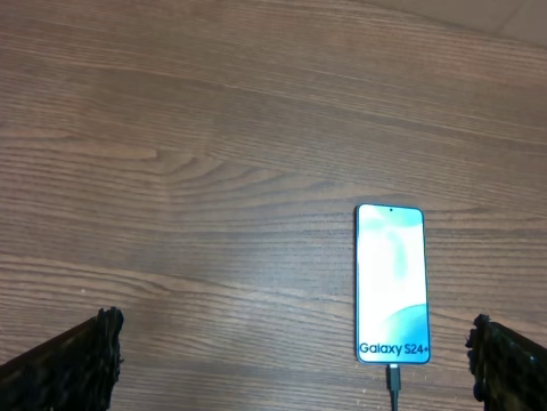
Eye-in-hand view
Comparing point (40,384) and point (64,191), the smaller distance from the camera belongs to point (40,384).
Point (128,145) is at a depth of three hundred eighty-four millimetres.
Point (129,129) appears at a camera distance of three hundred eighty-nine millimetres.
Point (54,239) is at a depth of three hundred fifty-one millimetres.
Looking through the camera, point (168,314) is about three hundred forty-three millimetres away.
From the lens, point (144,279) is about three hundred forty-nine millimetres away.
